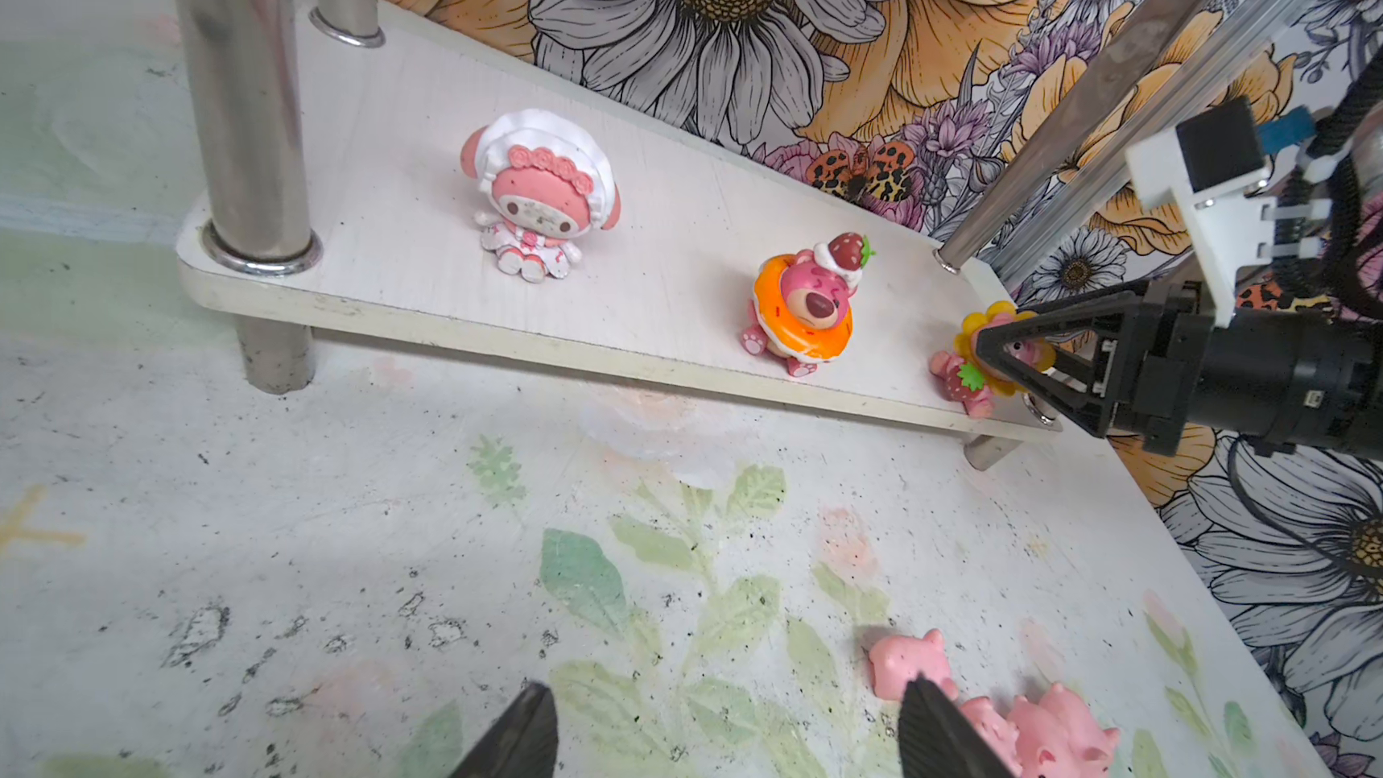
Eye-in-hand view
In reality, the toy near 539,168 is 4.6 cm wide.
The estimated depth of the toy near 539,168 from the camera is 19.8 cm.
